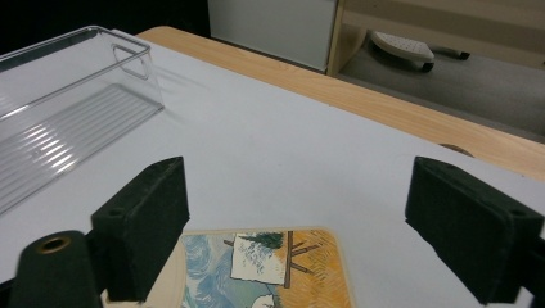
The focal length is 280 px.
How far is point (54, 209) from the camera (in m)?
0.232
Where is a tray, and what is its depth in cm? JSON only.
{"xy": [64, 73], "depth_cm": 31.4}
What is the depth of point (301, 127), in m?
0.311
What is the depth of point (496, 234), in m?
0.067
